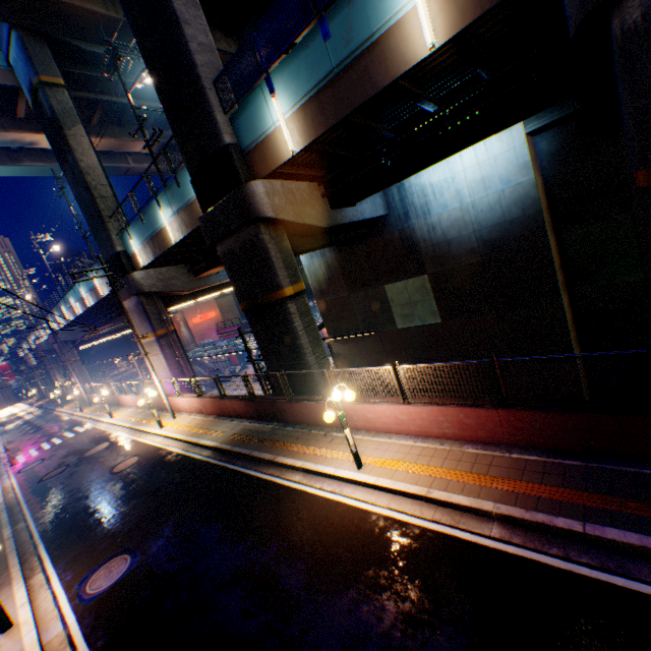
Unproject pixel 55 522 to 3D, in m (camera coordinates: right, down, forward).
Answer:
(-10.25, 7.47, 12.35)

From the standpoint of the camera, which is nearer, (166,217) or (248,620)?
(248,620)

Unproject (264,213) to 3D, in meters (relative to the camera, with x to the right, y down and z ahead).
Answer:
(-2.30, -4.27, 12.38)

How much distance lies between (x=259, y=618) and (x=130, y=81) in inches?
1306

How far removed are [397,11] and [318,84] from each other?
2.74 metres

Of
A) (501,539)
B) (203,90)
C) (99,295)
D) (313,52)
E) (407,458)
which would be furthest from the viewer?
(99,295)

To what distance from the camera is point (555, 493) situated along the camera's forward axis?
20.0 feet

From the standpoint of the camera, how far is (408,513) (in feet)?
23.3

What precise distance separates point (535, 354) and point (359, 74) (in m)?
15.4

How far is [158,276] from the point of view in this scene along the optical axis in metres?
22.7

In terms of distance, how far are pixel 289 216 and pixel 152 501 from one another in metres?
11.7

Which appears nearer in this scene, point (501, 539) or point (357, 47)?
point (501, 539)

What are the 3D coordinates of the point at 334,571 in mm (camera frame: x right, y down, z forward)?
(170, 4817, 6383)

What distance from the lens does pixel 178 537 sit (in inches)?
354

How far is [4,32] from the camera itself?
2002 cm

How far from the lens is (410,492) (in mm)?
7406

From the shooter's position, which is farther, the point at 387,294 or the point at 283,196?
the point at 387,294

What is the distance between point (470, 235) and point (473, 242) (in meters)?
0.40

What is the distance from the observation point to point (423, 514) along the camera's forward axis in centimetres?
693

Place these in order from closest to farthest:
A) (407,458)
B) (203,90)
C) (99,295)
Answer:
(407,458) → (203,90) → (99,295)

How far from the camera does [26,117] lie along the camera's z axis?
85.6ft

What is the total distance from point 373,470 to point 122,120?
125ft

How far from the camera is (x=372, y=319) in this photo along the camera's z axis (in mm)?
22594
